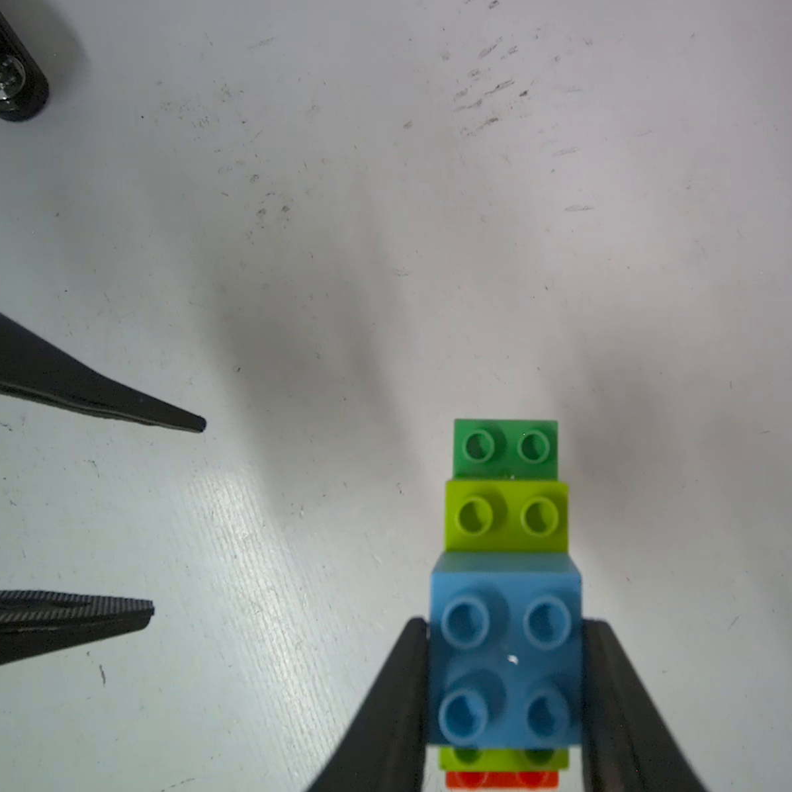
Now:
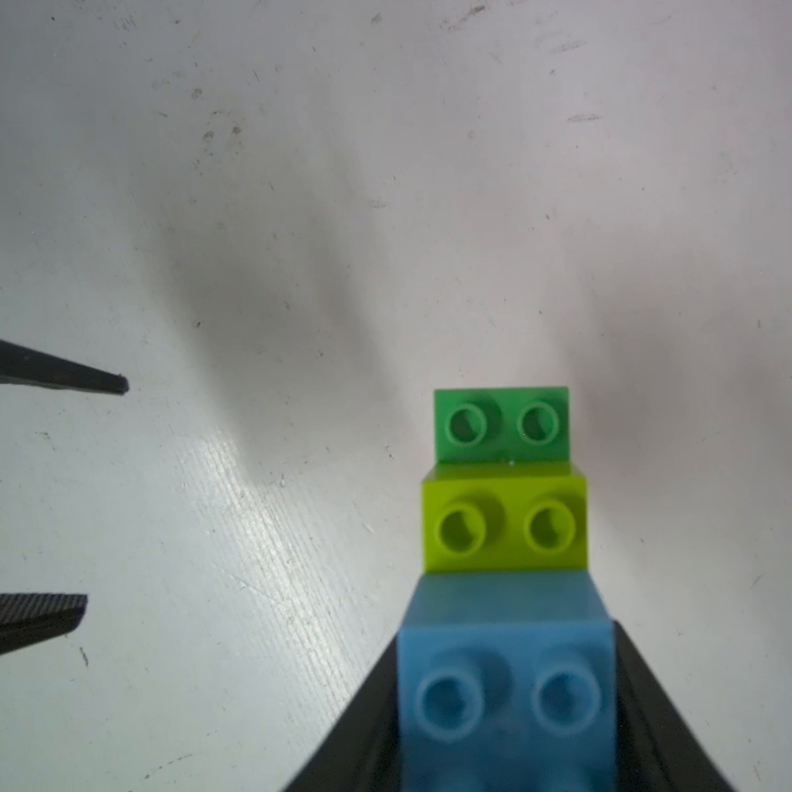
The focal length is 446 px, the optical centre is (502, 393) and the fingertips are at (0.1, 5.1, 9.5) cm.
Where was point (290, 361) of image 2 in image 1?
[316, 404]
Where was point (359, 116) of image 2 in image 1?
[390, 200]
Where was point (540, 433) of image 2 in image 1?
[534, 454]
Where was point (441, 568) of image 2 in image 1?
[458, 546]
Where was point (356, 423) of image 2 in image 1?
[371, 462]
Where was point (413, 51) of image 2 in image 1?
[437, 150]
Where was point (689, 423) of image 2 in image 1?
[670, 471]
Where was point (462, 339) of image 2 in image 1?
[469, 389]
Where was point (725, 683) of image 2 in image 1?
[707, 719]
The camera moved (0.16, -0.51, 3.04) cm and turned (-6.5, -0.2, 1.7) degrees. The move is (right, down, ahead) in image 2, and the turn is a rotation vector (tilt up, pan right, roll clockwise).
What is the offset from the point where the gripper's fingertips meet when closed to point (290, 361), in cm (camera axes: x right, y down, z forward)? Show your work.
In image 1: (316, 404)
Lens distortion: small
With the camera's turn undone = (316, 404) rotated by (6.5, 0.2, -1.7) degrees = (317, 359)
Parallax in x = 317 − 290 = 27 px
Pixels from centre = 317 − 502 = -185 px
Depth = (focal length × move right − pixels from centre × move ahead) ÷ parallax = (446 × 0.16 − (-185) × 3.04) ÷ 27 = (71.36 − (-562.4)) ÷ 27 = 633.76 ÷ 27 = 23.5 cm
Right of the camera = (x − centre x) × depth ÷ focal length = (290 − 502) × 23.5 ÷ 446 = -11.2 cm
Down from the camera = (y − centre y) × depth ÷ focal length = (361 − 393) × 23.5 ÷ 446 = -1.7 cm
Offset = (right, down, depth) − fingertips = (-11.2, -1.7, 23.5) − (0.1, 5.1, 9.5) = (-11.3, -6.8, 14.0) cm
Between the fingers? no
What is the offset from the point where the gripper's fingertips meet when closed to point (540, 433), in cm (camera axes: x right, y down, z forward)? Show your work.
In image 1: (534, 454)
Lens distortion: small, but non-square pixels can throw off triangulation
Depth by eye ≈ 9.6 cm
Right of the camera = (x − centre x) × depth ÷ focal length = (540 − 502) × 9.6 ÷ 446 = 0.8 cm
Down from the camera = (y − centre y) × depth ÷ focal length = (433 − 393) × 9.6 ÷ 446 = 0.9 cm
Offset = (right, down, depth) − fingertips = (0.8, 0.9, 9.6) − (0.1, 5.1, 9.5) = (0.7, -4.2, 0.1) cm
Between the fingers? no
